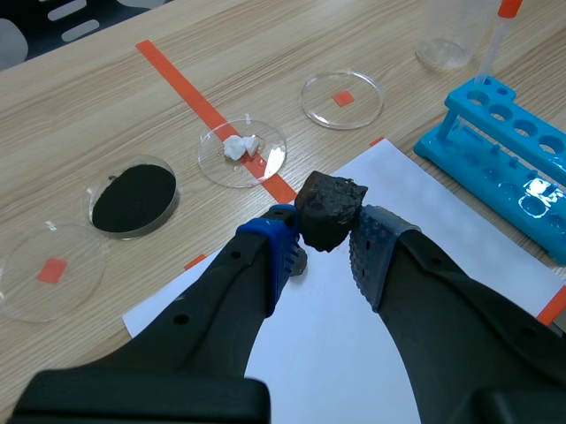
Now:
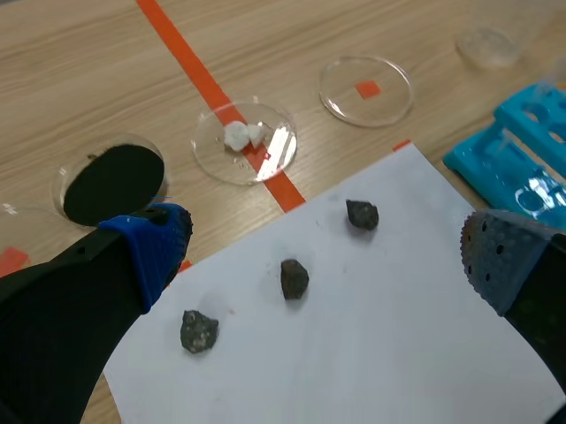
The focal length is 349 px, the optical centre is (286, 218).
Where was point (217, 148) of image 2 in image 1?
[219, 160]
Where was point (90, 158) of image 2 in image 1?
[111, 179]
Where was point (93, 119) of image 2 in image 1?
[110, 147]
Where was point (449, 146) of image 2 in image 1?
[417, 137]
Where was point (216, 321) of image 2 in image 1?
hidden
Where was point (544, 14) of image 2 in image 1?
[482, 22]
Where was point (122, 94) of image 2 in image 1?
[133, 124]
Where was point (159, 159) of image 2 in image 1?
[170, 174]
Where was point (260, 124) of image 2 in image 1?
[253, 136]
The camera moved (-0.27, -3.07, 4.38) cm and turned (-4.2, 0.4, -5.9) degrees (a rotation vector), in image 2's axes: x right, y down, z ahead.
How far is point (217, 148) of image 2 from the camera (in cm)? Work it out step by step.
Match in image 1: (219, 160)
Lens distortion: small
Without the rotation = (219, 160) rotated by (4.2, -0.4, 5.9) degrees = (223, 126)
Shift in y = 126 - 148 = -22 px
Pixels from centre = 126 - 218 = -92 px
Depth = (focal length × move down - pixels from centre × move ahead) / shift = (349 × (-3.07) - (-92) × 4.38) / (-22) = (-1071.43 - (-402.96)) / (-22) = -668.47 / (-22) = 30.4 cm
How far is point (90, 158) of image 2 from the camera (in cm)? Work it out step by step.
Match in image 1: (111, 179)
Lens distortion: small
Without the rotation = (111, 179) rotated by (4.2, -0.4, 5.9) degrees = (112, 134)
Shift in y = 134 - 158 = -24 px
Pixels from centre = 134 - 218 = -84 px
Depth = (focal length × move down - pixels from centre × move ahead) / shift = (349 × (-3.07) - (-84) × 4.38) / (-24) = (-1071.43 - (-367.92)) / (-24) = -703.51 / (-24) = 29.3 cm
